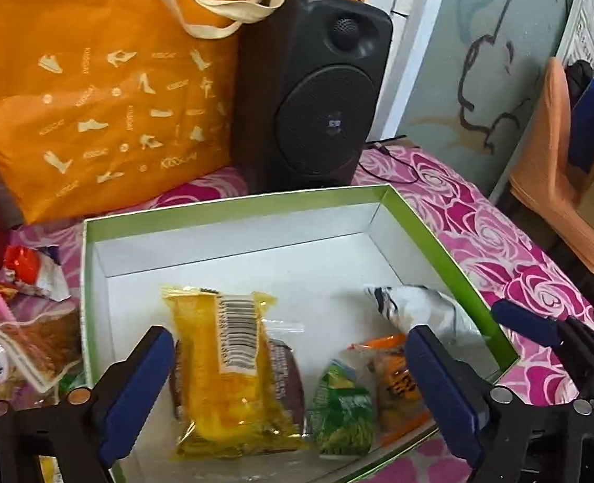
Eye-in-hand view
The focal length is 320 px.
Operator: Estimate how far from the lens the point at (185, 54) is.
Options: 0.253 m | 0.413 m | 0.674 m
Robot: 0.253 m
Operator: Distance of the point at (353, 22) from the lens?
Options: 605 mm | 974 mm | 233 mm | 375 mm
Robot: 233 mm
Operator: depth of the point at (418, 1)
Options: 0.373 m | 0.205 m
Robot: 0.373 m
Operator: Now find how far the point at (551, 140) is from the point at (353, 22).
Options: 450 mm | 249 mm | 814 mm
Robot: 814 mm
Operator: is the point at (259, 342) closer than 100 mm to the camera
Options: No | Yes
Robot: No
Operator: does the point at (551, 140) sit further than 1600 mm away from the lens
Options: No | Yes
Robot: No
